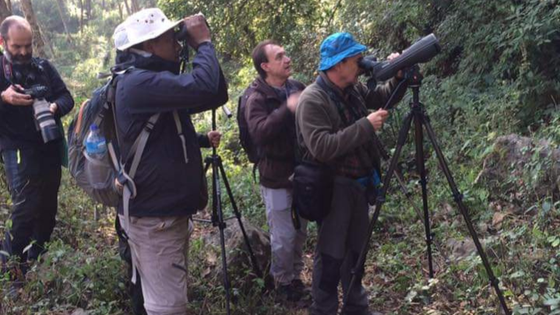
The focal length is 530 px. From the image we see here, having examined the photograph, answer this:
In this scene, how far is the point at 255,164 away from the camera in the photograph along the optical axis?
4.38 m

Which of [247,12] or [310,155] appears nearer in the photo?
[310,155]

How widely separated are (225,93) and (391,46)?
21.3 ft

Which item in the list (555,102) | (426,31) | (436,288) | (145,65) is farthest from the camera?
(426,31)

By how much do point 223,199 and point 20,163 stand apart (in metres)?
2.83

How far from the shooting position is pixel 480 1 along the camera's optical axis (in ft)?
21.8

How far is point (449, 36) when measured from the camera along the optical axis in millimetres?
7375

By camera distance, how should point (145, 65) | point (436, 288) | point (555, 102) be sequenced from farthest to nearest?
point (555, 102), point (436, 288), point (145, 65)

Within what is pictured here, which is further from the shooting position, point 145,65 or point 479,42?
point 479,42

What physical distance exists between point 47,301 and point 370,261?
2.68m

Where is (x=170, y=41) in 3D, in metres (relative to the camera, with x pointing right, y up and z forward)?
(-0.63, 0.67, 3.07)

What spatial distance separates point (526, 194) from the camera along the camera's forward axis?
471 centimetres

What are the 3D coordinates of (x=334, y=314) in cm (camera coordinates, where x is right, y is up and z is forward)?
(37, -106, 358)

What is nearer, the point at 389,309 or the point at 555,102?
the point at 389,309

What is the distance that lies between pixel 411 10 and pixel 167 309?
5.90 m

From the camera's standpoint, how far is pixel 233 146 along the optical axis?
961cm

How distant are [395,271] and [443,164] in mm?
1593

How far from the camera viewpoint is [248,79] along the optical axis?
45.2ft

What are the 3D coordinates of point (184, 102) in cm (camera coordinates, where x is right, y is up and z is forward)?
(-51, 29, 284)

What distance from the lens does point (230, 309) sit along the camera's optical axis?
12.7 ft

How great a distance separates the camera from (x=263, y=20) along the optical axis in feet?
27.9

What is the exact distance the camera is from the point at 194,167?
308 cm

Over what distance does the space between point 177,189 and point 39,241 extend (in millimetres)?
2334
